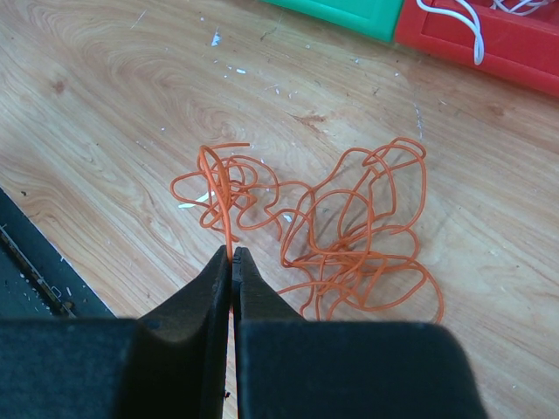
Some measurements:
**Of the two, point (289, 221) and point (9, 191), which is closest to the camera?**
point (289, 221)

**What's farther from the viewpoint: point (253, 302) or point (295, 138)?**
point (295, 138)

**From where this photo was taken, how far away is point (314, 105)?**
approximately 10.5 in

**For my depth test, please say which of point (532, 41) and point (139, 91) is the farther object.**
point (139, 91)

